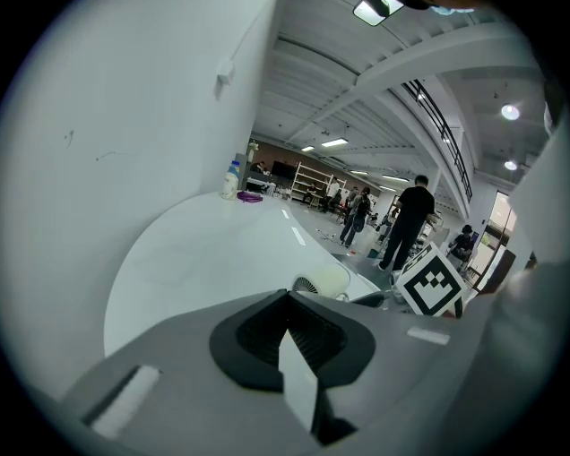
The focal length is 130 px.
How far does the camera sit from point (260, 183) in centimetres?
418.4

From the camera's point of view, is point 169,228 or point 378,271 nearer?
point 169,228

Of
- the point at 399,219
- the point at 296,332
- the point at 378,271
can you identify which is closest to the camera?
the point at 296,332

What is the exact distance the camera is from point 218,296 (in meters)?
0.203

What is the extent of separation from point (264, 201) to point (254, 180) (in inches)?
140.78

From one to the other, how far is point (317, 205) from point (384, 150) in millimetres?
3215

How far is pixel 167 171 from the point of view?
0.318 metres

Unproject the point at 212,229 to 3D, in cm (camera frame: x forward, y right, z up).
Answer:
(37.6, -21.6, -0.6)

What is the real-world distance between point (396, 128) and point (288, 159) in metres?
3.993

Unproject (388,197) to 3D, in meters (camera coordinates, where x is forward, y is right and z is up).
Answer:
(4.557, 4.148, 1.201)

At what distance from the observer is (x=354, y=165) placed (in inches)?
193.25

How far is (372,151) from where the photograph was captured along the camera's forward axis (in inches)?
128.92

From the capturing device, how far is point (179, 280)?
0.195 metres

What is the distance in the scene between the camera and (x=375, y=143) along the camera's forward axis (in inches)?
113.98

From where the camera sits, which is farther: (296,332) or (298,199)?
(298,199)

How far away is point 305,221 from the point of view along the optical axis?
4.209m

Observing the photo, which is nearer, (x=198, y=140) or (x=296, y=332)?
(x=296, y=332)

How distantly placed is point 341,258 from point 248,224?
215.0 centimetres

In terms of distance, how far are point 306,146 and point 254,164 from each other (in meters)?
2.269

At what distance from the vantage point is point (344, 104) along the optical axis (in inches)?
64.27

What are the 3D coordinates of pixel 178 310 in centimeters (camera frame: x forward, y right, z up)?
(15.2, -15.7, -12.3)

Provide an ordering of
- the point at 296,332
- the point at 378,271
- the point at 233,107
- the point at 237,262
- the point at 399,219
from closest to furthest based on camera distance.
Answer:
the point at 296,332 → the point at 237,262 → the point at 233,107 → the point at 399,219 → the point at 378,271

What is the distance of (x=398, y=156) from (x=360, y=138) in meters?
1.240
